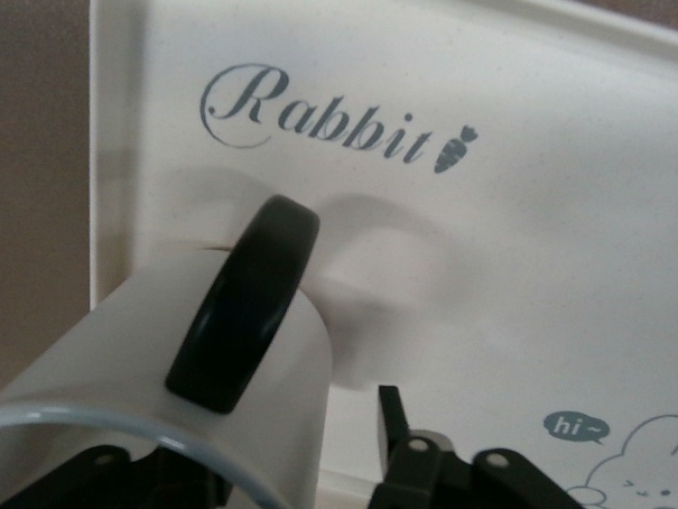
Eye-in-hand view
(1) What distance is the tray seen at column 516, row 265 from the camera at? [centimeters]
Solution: 15.1 cm
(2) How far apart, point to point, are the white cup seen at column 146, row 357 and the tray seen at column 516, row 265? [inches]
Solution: 4.7 in
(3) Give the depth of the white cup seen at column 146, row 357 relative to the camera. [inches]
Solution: 3.8 in
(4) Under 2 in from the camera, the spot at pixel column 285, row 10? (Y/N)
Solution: N
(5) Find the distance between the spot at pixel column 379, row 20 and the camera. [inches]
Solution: 4.8 in
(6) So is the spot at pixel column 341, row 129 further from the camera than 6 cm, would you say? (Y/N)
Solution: Y
